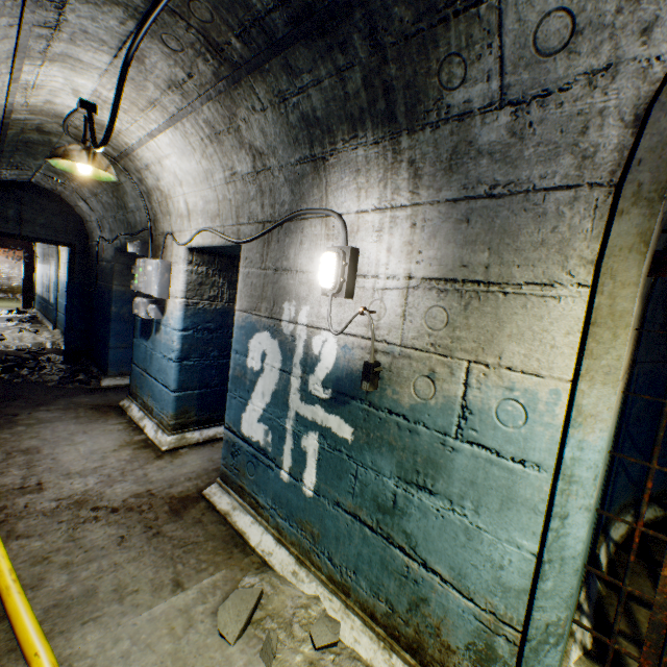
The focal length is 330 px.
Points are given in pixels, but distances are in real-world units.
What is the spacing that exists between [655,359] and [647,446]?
0.90 meters

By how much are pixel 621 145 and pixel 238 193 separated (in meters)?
2.27

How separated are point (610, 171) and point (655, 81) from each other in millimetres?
240

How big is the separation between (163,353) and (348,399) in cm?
272

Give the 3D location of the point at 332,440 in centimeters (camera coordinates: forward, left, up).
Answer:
(193, 0, -62)

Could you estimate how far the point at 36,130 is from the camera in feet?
10.7

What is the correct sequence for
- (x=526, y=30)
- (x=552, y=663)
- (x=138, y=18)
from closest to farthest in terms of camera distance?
(x=526, y=30), (x=552, y=663), (x=138, y=18)

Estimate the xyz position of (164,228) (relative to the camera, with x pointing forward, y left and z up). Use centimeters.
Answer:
(367, 186, 115)

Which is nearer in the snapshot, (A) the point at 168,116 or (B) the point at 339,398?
(B) the point at 339,398

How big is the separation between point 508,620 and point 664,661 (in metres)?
0.87

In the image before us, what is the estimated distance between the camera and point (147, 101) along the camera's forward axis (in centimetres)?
242

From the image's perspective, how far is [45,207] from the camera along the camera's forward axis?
222 inches

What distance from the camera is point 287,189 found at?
7.10 feet

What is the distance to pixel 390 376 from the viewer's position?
5.47 feet

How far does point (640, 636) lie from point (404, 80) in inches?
132

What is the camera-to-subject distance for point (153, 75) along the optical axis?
7.02 ft

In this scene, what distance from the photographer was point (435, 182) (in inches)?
58.3

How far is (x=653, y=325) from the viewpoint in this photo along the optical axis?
9.26 ft

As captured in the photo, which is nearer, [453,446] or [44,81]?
[453,446]

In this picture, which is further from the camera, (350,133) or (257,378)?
(257,378)

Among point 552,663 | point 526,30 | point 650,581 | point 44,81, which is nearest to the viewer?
point 526,30

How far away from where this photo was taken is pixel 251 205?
2.46 meters

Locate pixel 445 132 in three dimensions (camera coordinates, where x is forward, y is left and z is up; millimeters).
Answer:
(1400, -470, 842)
